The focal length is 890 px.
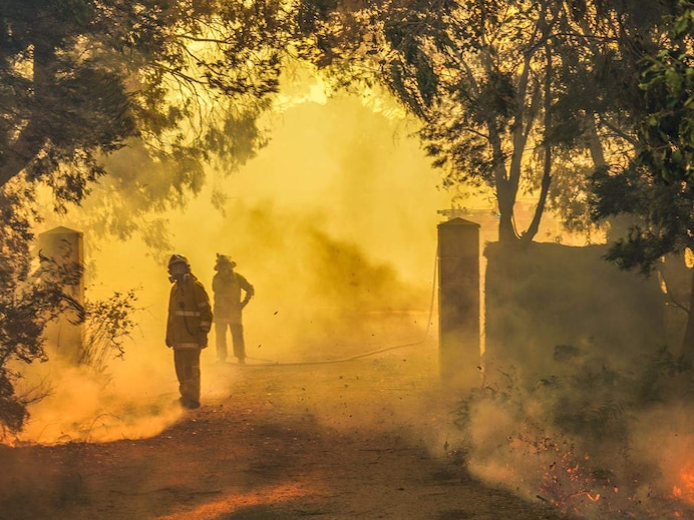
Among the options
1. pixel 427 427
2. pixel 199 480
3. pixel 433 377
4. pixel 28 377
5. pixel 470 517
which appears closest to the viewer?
pixel 470 517

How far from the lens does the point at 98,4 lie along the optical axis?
1023 cm

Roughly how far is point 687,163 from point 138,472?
6.34m

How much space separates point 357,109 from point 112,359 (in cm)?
3469

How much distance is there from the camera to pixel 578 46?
11.6m

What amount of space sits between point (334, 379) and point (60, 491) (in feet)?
26.1

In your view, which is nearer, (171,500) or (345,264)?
(171,500)

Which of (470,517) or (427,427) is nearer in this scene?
(470,517)

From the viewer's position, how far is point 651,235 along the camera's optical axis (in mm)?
11333

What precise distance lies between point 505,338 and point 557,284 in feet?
4.46

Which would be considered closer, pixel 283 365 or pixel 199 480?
pixel 199 480

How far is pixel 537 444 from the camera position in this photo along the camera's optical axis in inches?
364

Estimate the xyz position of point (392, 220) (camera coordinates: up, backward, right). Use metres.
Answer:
(2.18, -49.36, 2.54)

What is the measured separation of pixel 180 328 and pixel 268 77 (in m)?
4.22

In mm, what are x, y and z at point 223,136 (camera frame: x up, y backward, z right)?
(2789, -20117, -2800)

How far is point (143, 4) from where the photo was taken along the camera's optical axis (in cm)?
1024

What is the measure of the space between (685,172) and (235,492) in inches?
204

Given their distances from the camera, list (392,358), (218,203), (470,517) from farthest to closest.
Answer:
(218,203), (392,358), (470,517)

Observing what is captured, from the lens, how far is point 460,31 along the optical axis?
32.9ft

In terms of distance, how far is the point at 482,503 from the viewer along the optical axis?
7.92 metres

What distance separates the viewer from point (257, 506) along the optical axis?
307 inches

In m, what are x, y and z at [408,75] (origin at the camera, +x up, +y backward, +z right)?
(1.98, -9.50, 0.66)

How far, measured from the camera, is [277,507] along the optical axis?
7755 millimetres
